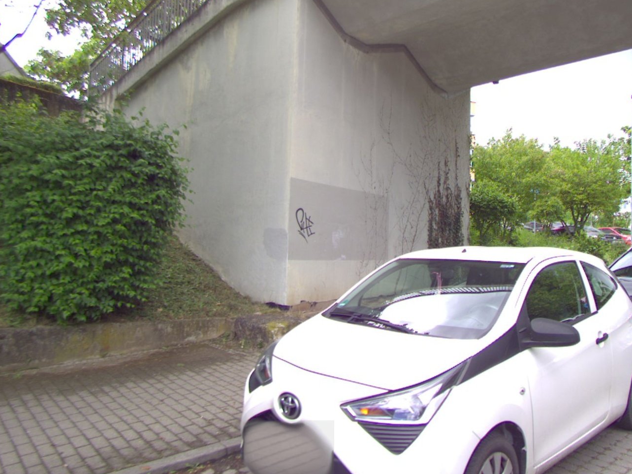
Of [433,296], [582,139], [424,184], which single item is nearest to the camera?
[433,296]

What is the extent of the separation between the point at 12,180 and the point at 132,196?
1.21m

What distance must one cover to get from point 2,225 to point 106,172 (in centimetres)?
127

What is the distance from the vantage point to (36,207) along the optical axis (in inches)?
210

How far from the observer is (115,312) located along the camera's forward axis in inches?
243

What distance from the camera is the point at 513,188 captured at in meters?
14.6

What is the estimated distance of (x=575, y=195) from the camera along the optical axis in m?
19.3

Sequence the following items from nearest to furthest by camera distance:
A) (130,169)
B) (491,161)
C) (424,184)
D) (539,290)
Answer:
1. (539,290)
2. (130,169)
3. (424,184)
4. (491,161)

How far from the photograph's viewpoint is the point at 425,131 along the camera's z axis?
989cm

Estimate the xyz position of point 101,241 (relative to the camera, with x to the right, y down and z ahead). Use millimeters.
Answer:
(-2443, 54, 5644)

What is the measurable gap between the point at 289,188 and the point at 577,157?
52.2 ft

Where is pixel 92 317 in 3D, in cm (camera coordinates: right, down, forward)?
(-265, 91, 588)

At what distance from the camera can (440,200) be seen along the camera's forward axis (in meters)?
10.2

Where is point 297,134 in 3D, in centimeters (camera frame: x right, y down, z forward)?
(-27, -148, 732)

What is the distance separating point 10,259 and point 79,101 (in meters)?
1.97

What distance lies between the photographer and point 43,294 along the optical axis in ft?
17.7

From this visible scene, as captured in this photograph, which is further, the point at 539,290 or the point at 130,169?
the point at 130,169

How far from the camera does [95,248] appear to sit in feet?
18.2

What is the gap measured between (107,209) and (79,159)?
0.58 meters

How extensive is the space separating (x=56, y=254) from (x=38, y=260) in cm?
19

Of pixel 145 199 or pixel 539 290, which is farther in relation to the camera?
pixel 145 199

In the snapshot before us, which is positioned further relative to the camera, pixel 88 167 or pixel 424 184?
pixel 424 184

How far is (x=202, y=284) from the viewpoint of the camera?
7705mm
